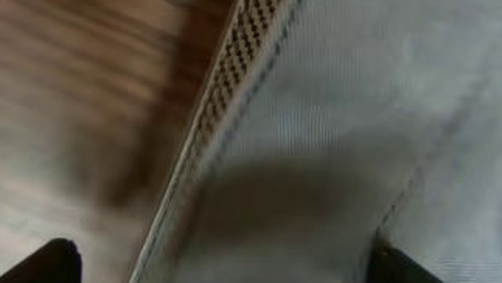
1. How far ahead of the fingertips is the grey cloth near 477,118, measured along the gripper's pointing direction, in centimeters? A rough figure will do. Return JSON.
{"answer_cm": 2}
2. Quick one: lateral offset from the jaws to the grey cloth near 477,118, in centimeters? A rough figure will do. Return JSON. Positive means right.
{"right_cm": 5}
